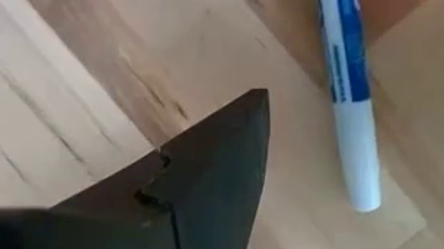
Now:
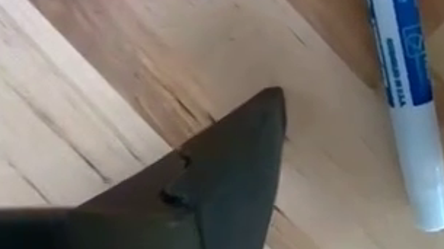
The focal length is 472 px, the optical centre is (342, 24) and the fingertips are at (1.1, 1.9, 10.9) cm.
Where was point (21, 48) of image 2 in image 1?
[12, 38]
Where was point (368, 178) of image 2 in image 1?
[313, 166]
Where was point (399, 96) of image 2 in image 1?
[341, 93]
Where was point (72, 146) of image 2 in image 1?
[50, 127]
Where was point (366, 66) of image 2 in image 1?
[315, 67]
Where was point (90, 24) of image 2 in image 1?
[77, 19]
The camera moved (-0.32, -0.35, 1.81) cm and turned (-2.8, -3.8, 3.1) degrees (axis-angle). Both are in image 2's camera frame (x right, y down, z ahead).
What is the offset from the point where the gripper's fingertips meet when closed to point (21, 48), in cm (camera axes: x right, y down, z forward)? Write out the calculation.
Same point in image 1: (12, 38)
Lens distortion: small
With the camera's turn undone = (12, 38) rotated by (2.8, 3.8, -3.1) degrees = (57, 31)
Shift in x = 57 − 21 = 36 px
Pixels from centre = 57 − 342 = -285 px
Depth = (focal length × move right − pixels from centre × move ahead) / shift = (472 × (-0.32) − (-285) × 1.81) / 36 = (-151.04 − (-515.85)) / 36 = 364.81 / 36 = 10.1 cm
Right of the camera = (x − centre x) × depth / focal length = (21 − 342) × 10.1 / 472 = -6.9 cm
Down from the camera = (y − centre y) × depth / focal length = (48 − 24) × 10.1 / 472 = 0.5 cm
Offset = (right, down, depth) − fingertips = (-6.9, 0.5, 10.1) − (1.1, 1.9, 10.9) = (-8.0, -1.4, -0.8) cm
Between the fingers? no
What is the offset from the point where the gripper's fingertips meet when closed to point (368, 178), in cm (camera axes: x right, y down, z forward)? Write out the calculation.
Same point in image 1: (313, 166)
Lens distortion: small
With the camera's turn undone = (313, 166) rotated by (2.8, 3.8, -3.1) degrees = (351, 142)
Shift in y = 142 − 178 = -36 px
Pixels from centre = 142 − 24 = 118 px
Depth = (focal length × move down − pixels from centre × move ahead) / shift = (472 × (-0.35) − 118 × 1.81) / (-36) = (-165.2 − 213.58) / (-36) = -378.78 / (-36) = 10.5 cm
Right of the camera = (x − centre x) × depth / focal length = (368 − 342) × 10.5 / 472 = 0.6 cm
Down from the camera = (y − centre y) × depth / focal length = (178 − 24) × 10.5 / 472 = 3.4 cm
Offset = (right, down, depth) − fingertips = (0.6, 3.4, 10.5) − (1.1, 1.9, 10.9) = (-0.5, 1.5, -0.4) cm
Between the fingers? maybe
